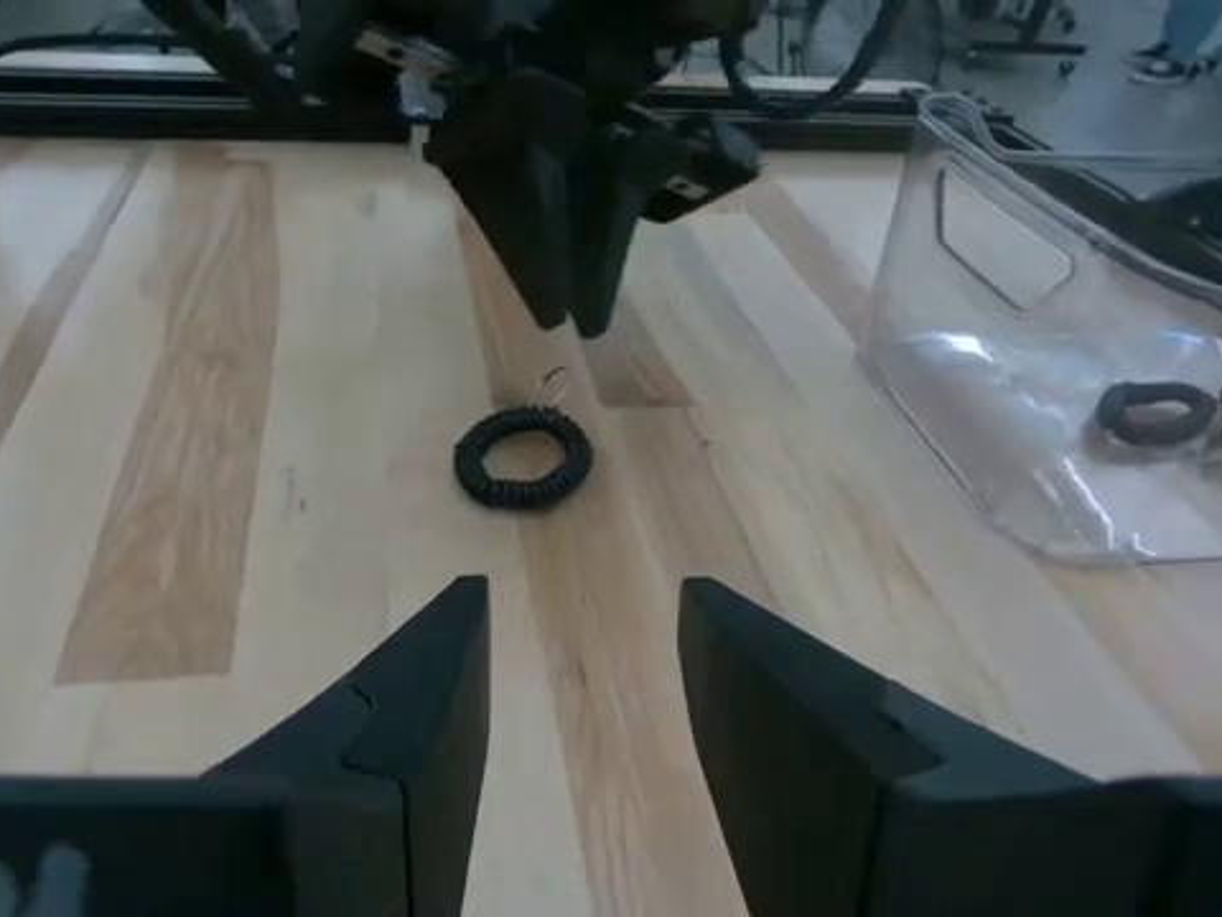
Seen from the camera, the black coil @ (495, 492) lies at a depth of 27.9 centimeters.
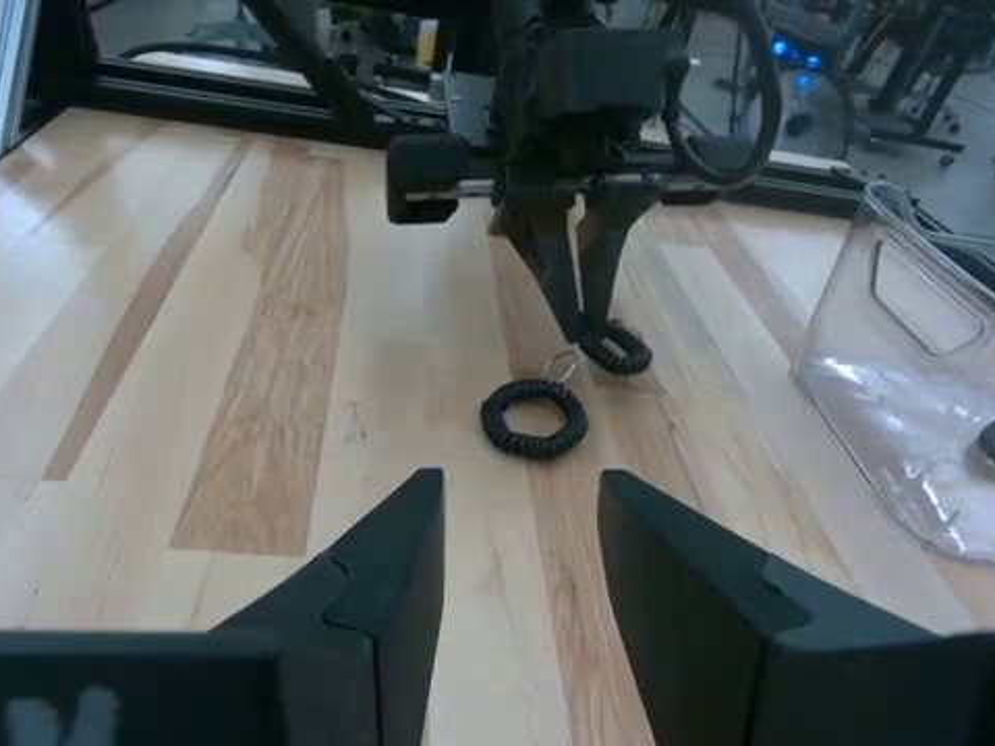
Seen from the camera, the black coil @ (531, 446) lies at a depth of 29.2 centimeters.
